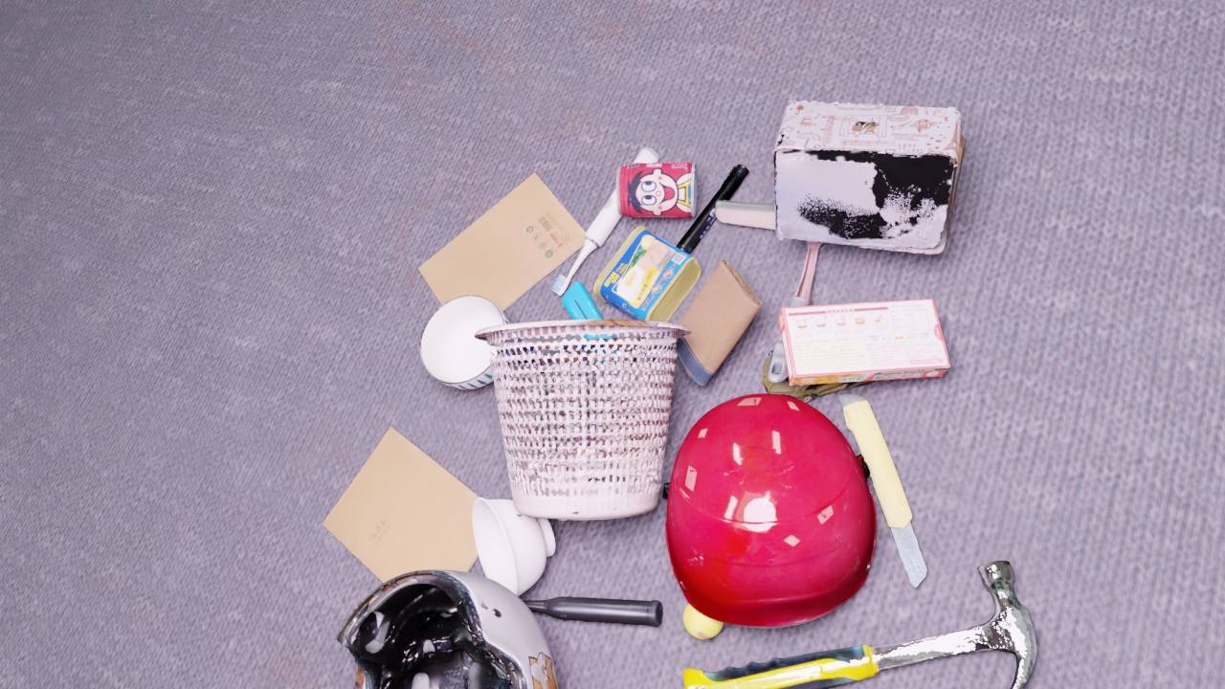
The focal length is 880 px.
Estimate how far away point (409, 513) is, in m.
1.05
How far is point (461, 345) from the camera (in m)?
1.05
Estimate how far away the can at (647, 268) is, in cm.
103.7
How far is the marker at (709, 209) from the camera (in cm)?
106.4
